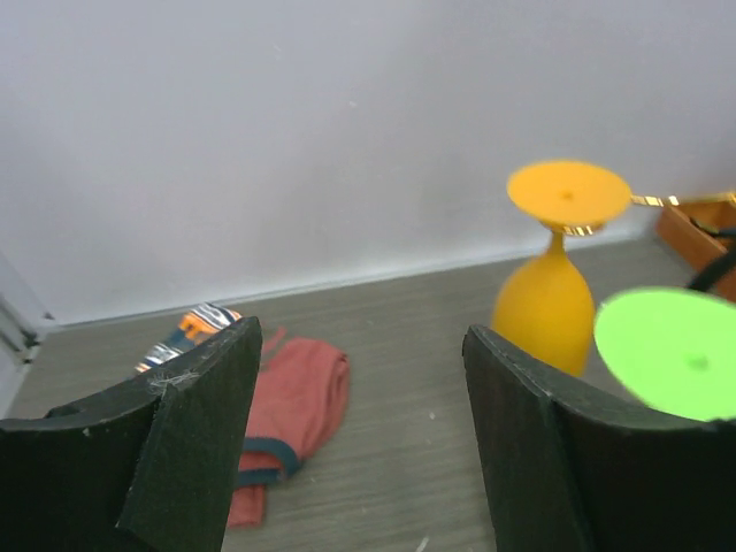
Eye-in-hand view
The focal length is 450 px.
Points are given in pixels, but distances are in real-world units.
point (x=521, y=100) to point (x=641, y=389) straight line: 42 cm
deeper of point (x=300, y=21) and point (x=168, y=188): point (x=168, y=188)
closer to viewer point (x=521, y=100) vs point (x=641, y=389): point (x=641, y=389)
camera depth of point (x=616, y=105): 52 cm
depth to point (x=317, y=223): 57 cm
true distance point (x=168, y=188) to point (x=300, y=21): 23 cm
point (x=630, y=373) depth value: 17 cm
